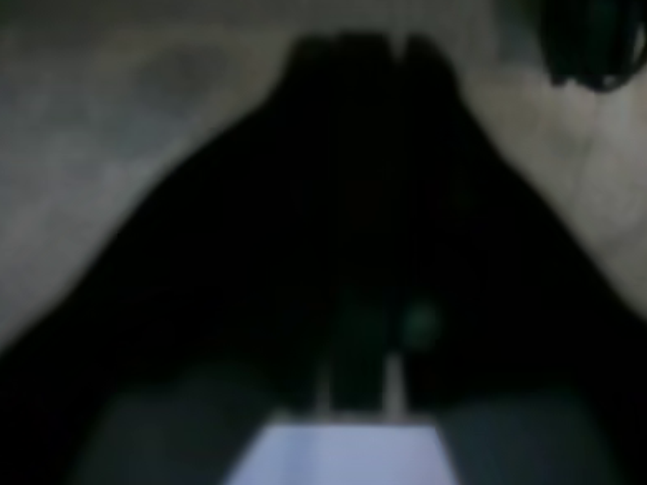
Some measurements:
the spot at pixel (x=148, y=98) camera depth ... 0.781m
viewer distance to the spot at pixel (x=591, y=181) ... 0.828m
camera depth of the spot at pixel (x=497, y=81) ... 0.751m
